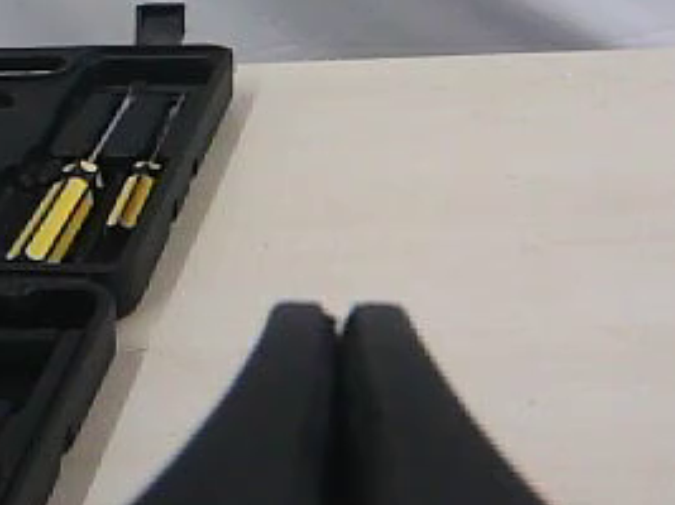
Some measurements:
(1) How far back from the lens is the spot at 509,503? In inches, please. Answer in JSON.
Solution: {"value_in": 3.3}
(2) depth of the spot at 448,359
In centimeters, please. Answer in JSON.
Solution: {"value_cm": 44.3}
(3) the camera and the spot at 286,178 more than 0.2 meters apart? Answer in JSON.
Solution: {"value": true}
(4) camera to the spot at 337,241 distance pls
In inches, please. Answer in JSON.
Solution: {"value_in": 20.2}
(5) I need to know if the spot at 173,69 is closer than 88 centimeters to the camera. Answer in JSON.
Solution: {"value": true}
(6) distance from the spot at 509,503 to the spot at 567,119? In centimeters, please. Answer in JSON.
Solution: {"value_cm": 51.7}
